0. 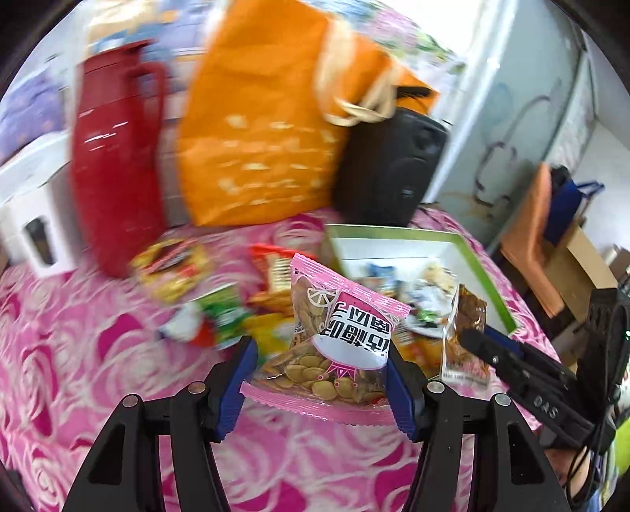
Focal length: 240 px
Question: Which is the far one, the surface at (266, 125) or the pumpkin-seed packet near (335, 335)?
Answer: the surface at (266, 125)

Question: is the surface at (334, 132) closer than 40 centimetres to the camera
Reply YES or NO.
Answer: YES

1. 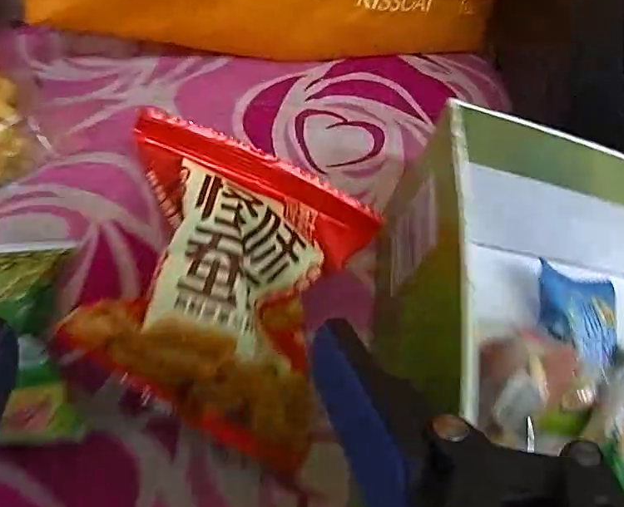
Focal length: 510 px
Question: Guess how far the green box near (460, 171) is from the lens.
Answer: about 12.6 centimetres

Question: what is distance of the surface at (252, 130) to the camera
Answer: about 20.1 centimetres

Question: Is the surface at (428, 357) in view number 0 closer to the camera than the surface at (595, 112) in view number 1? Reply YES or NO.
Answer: NO

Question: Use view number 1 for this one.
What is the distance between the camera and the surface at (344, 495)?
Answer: about 14.8 centimetres

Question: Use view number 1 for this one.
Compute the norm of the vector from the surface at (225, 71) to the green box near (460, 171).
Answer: about 13.1 centimetres

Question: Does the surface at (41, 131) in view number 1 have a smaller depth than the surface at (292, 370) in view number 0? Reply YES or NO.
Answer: NO

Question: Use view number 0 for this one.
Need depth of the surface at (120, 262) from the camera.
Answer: about 22.9 centimetres

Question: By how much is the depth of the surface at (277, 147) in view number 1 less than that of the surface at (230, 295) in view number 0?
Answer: 4.3 centimetres

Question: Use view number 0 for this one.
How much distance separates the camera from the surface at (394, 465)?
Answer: about 18.0 centimetres

